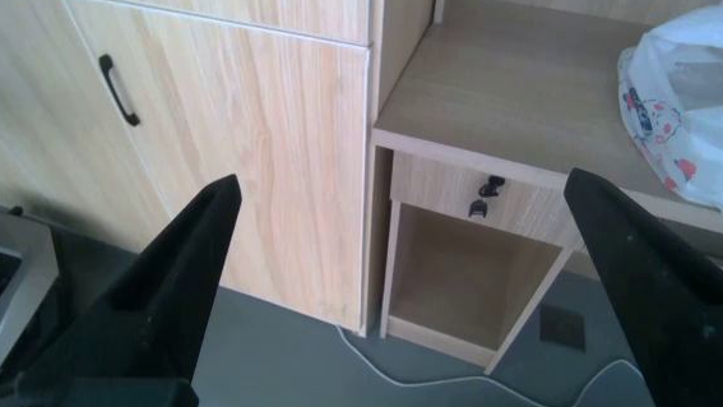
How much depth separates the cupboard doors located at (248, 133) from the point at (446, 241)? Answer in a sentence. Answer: The point at (446, 241) is farther by 46.2 cm.
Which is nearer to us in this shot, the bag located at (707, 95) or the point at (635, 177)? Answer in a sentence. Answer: The point at (635, 177) is in front.
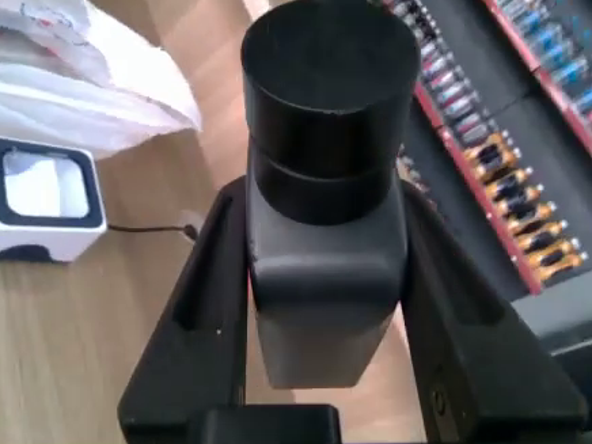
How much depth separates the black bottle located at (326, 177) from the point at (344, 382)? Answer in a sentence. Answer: The point at (344, 382) is farther by 7.1 cm.
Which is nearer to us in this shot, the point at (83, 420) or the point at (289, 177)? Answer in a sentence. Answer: The point at (289, 177) is in front.
